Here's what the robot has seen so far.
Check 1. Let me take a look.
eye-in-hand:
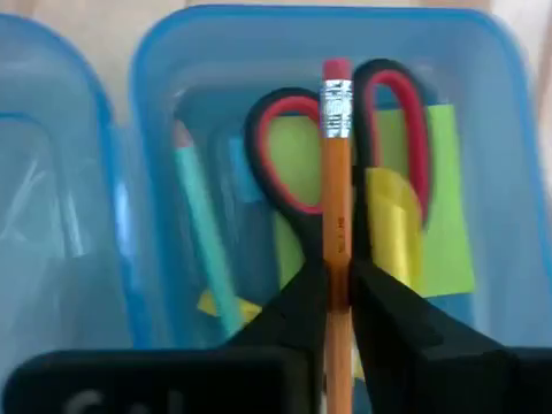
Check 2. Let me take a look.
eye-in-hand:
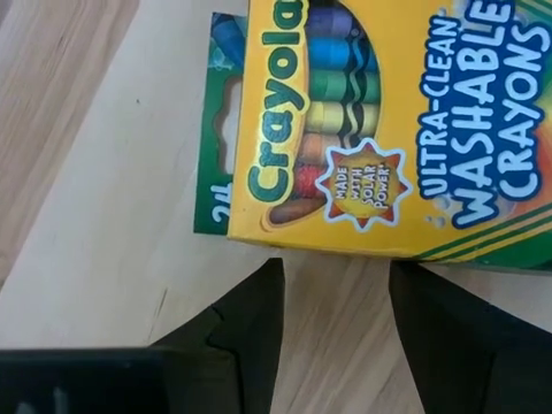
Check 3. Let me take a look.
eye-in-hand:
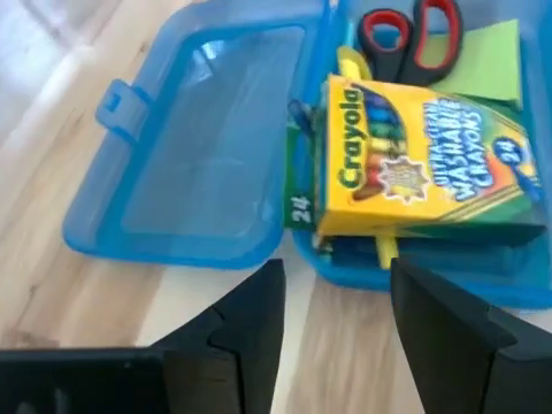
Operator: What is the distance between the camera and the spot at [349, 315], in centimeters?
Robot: The scene depth at the spot at [349, 315] is 18.8cm.
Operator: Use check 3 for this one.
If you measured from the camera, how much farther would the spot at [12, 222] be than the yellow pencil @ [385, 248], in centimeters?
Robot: The depth gap between the yellow pencil @ [385, 248] and the farther spot at [12, 222] is 8.7cm.
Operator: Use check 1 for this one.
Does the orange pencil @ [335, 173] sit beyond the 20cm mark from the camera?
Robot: no
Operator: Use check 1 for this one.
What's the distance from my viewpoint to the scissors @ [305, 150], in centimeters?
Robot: Measured from the camera, the scissors @ [305, 150] are 13.7cm away.
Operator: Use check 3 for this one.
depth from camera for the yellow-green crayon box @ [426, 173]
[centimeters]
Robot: In camera coordinates, the yellow-green crayon box @ [426, 173] has a depth of 16.4cm.
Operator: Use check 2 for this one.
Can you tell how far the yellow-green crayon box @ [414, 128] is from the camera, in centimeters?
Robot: Looking through the camera, the yellow-green crayon box @ [414, 128] is about 9.2cm away.
